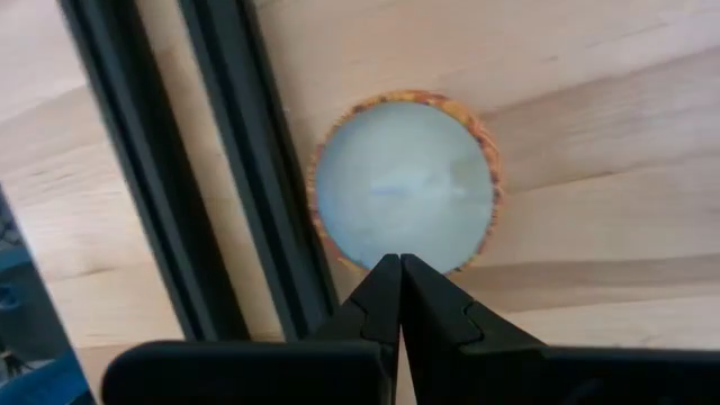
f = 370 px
pointing line of jaws within 2 centimetres of the orange-rimmed pale cup at (388, 147)
Write 1 for yes and 0 for no. 0
Align with the black frame rail at (104, 21): left or right? left
How far does the arm still need to advance before the fingertips are even with the orange-rimmed pale cup at (388, 147)? 3.2 centimetres
